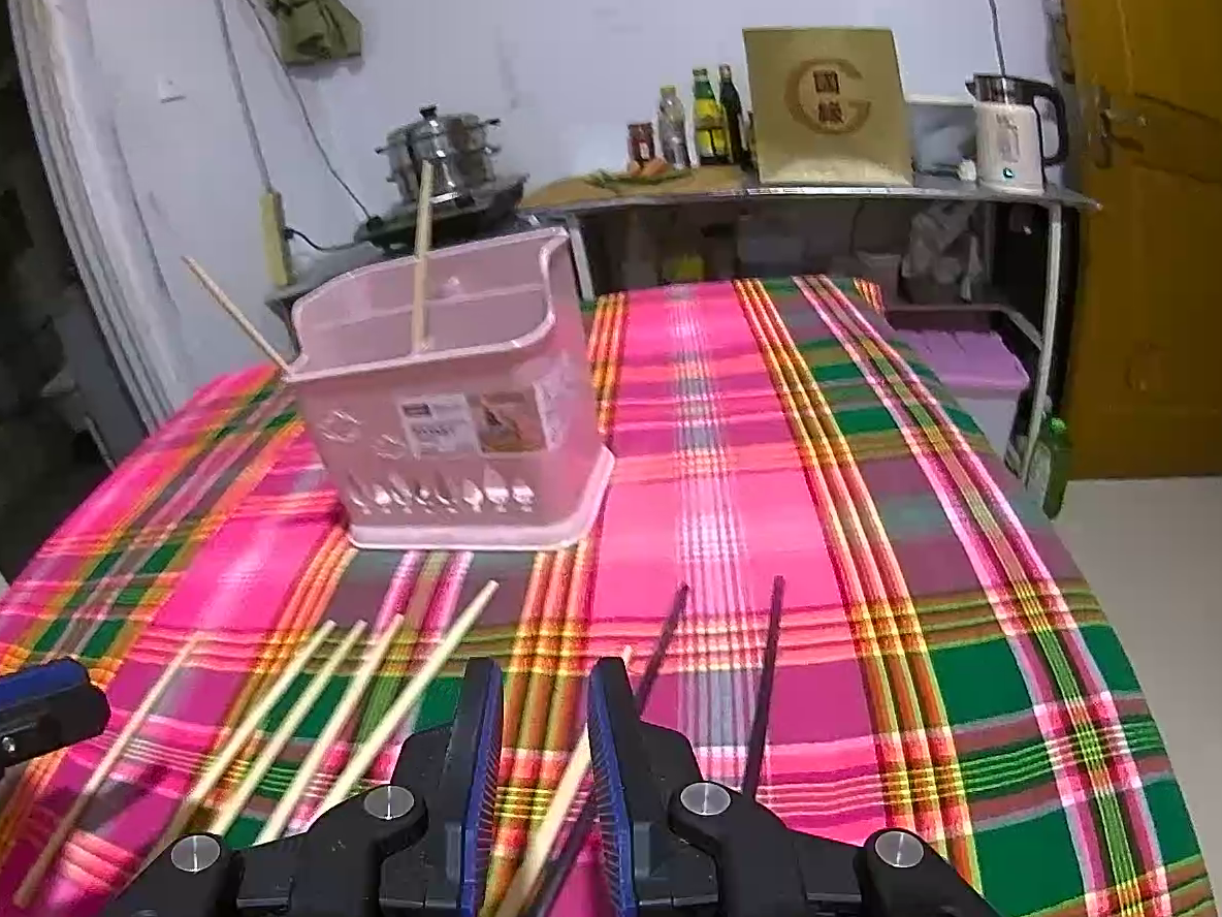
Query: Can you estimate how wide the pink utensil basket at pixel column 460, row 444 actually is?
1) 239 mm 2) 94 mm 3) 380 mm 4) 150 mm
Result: 4)
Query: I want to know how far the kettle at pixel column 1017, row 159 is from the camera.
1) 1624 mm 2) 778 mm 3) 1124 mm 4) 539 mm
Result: 2)
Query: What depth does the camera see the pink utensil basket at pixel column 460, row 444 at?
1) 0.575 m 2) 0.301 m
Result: 2)
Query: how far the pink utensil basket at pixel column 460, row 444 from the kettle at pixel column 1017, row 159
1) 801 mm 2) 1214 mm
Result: 2)
